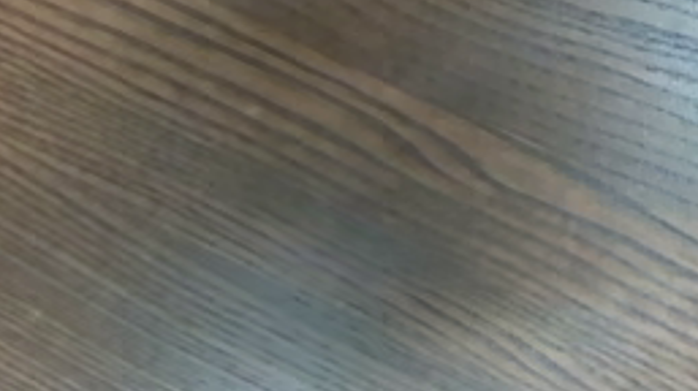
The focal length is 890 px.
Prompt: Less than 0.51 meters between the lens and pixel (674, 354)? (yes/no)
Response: yes

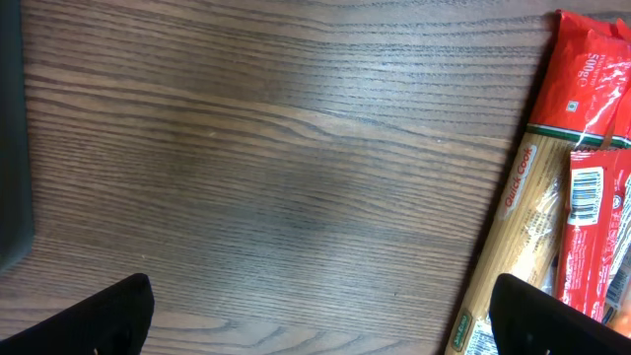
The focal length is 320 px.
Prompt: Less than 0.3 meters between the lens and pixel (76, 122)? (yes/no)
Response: yes

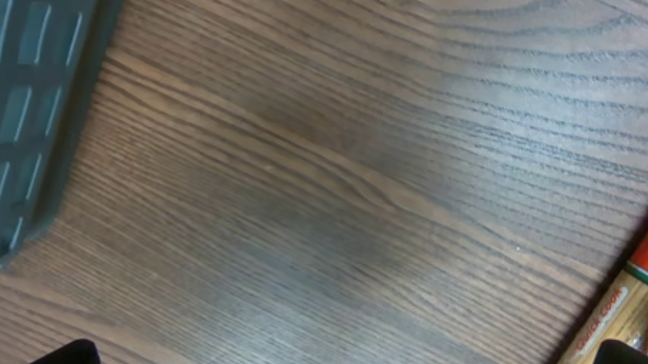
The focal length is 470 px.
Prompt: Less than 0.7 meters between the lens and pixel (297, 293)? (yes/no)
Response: yes

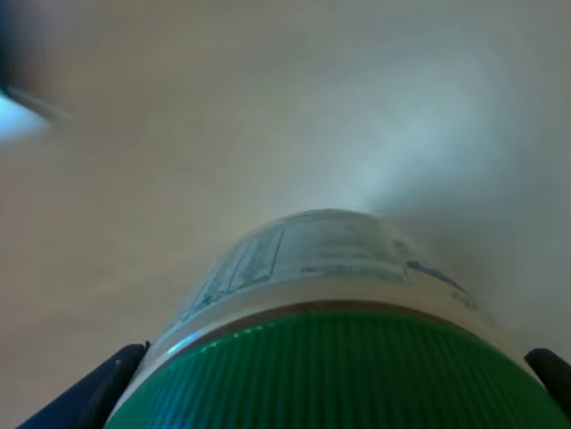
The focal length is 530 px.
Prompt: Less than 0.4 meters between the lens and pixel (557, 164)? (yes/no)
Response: yes

